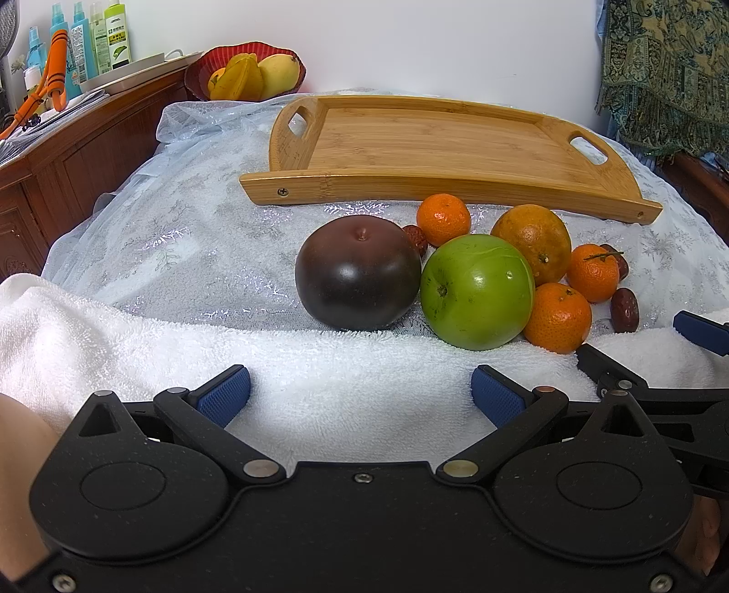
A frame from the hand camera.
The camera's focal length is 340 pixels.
> Is the dark plum-coloured fruit @ column 358, row 272 positioned nearer to the camera than the empty wooden tray @ column 447, row 136, or farther away from it? Answer with closer or farther. Return JSON.
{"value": "closer"}
> Which vertical direction in the frame gets the empty wooden tray @ column 447, row 136 over to the dark plum-coloured fruit @ column 358, row 272? Return JSON.
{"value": "down"}
> To bring the green apple @ column 476, row 292 to the white towel @ column 159, row 346, is the motion to the right or to the left in the image? Return JSON.
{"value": "left"}
> Horizontal direction for moving the white towel @ column 159, row 346 to the dark plum-coloured fruit @ column 358, row 272? (left/right)
Return JSON.
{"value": "right"}
> In terms of the image's left and right, which way does the white towel @ column 159, row 346 go to reach the empty wooden tray @ column 447, row 136? Return JSON.
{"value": "right"}
> Quick check: is the dark plum-coloured fruit @ column 358, row 272 too wide for fingers that open to 9.5cm? Return JSON.
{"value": false}
